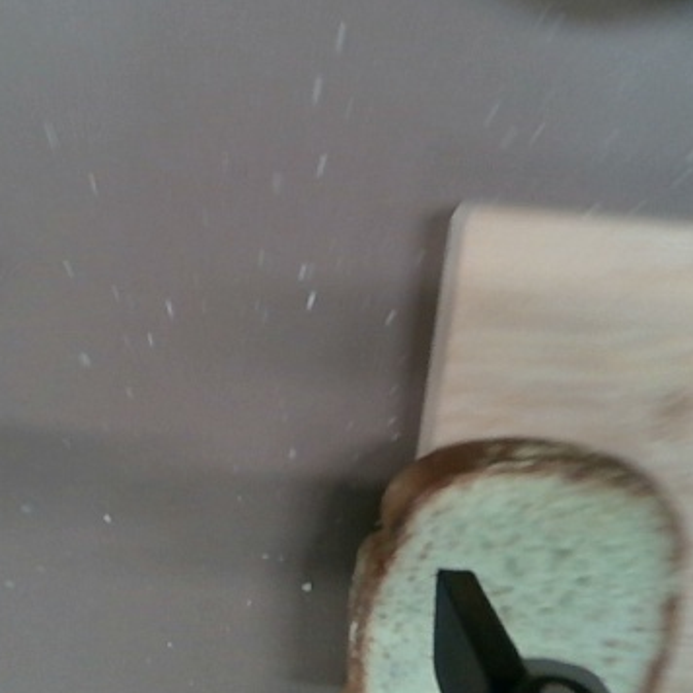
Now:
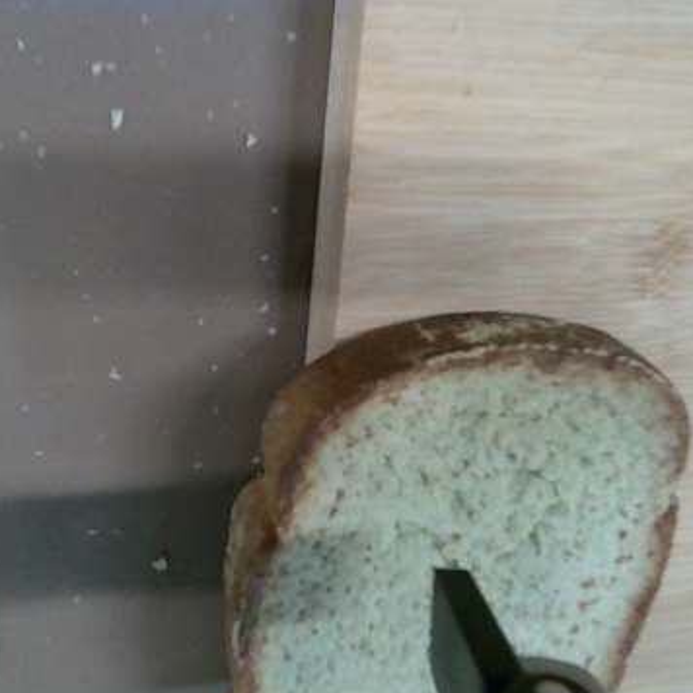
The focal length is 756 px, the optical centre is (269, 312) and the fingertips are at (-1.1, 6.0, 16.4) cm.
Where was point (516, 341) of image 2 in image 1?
[553, 459]
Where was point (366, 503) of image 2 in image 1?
[445, 554]
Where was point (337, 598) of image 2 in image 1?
[423, 618]
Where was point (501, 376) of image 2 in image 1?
[540, 481]
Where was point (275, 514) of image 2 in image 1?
[385, 554]
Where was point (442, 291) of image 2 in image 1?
[509, 422]
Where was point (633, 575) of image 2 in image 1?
[648, 644]
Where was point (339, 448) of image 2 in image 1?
[429, 515]
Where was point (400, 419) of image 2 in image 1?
[469, 501]
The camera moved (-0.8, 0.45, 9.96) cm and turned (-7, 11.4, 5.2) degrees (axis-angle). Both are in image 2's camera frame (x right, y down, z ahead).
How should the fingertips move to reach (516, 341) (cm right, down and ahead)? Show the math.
In image 1: (553, 459)
Lens distortion: small
Without the rotation = (553, 459) rotated by (7, -11.4, -5.2) degrees = (396, 342)
Parallax in x = 396 - 516 = -120 px
Pixels from centre = 396 - 269 = 127 px
Depth = (focal length * move right - pixels from centre * move ahead) / parallax = (756 * (-0.8) - 127 * 9.96) / (-120) = (-604.8 - 1264.92) / (-120) = -1869.72 / (-120) = 15.6 cm
Right of the camera = (x - centre x) * depth / focal length = (516 - 269) * 15.6 / 756 = 5.1 cm
Down from the camera = (y - centre y) * depth / focal length = (341 - 312) * 15.6 / 756 = 0.6 cm
From the fingertips = (right, down, depth) - fingertips = (5.1, 0.6, 15.6) - (-1.1, 6.0, 16.4) = (6.2, -5.4, -0.8) cm
Between the fingers? no
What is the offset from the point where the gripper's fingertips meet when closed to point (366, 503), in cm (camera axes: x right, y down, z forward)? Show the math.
In image 1: (445, 554)
Lens distortion: small
Without the rotation = (445, 554) rotated by (7, -11.4, -5.2) degrees = (305, 441)
Parallax in y = 441 - 503 = -62 px
Pixels from centre = 441 - 312 = 129 px
Depth = (focal length * move down - pixels from centre * move ahead) / parallax = (756 * 0.45 - 129 * 9.96) / (-62) = (340.2 - 1284.84) / (-62) = -944.64 / (-62) = 15.2 cm
Right of the camera = (x - centre x) * depth / focal length = (366 - 269) * 15.2 / 756 = 2.0 cm
Down from the camera = (y - centre y) * depth / focal length = (503 - 312) * 15.2 / 756 = 3.8 cm
From the fingertips = (right, down, depth) - fingertips = (2.0, 3.8, 15.2) - (-1.1, 6.0, 16.4) = (3.1, -2.2, -1.2) cm
Between the fingers? no
